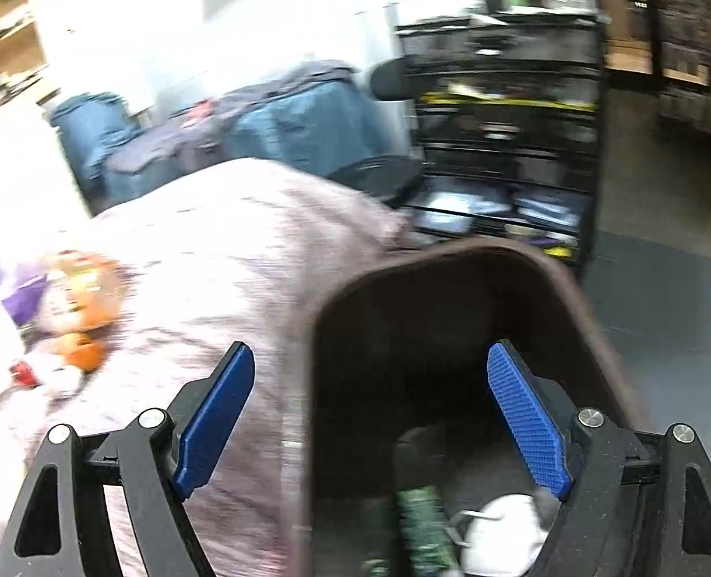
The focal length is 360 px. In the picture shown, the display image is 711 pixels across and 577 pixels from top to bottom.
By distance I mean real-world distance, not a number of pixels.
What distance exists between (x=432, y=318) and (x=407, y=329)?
0.084 feet

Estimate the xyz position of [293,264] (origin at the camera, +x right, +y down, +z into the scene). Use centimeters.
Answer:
(-5.2, -2.0, 29.8)

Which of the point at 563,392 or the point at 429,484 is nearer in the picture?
the point at 563,392

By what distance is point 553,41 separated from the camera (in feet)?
1.190

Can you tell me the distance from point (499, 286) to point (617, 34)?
396.8 centimetres

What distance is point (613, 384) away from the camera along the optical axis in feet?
0.565

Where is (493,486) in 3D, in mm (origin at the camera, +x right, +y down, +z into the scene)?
(171, 258, 384)

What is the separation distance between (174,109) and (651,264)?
3045 millimetres

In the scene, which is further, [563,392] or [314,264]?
[314,264]

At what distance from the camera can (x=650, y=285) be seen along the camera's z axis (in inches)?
35.54

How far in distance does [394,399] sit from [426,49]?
1.786 ft

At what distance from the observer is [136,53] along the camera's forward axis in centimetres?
208.1

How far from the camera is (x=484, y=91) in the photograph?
490mm

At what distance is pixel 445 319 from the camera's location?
13.10 inches

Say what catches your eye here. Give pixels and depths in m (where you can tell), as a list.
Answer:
- white mask [504, 535]: 0.302 m
- black wire rack [500, 133]
- green carton [423, 531]: 0.344 m
- grey floor [691, 332]
- bin [527, 309]: 0.288 m

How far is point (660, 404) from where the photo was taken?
0.642 m

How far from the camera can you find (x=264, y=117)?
0.849m

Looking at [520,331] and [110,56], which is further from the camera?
[110,56]
